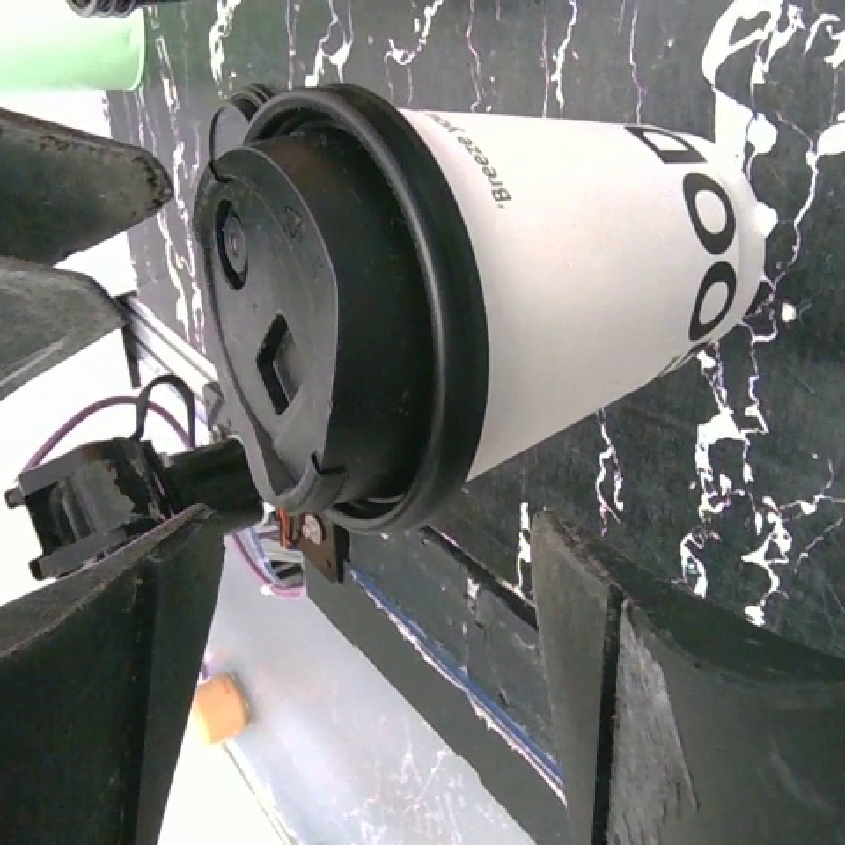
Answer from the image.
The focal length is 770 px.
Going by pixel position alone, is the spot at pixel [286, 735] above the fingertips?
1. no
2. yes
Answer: 1
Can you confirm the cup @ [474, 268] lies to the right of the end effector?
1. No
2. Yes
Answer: 2
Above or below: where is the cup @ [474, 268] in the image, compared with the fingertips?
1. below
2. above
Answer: 2
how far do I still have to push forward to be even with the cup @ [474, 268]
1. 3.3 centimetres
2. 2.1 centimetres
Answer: 2
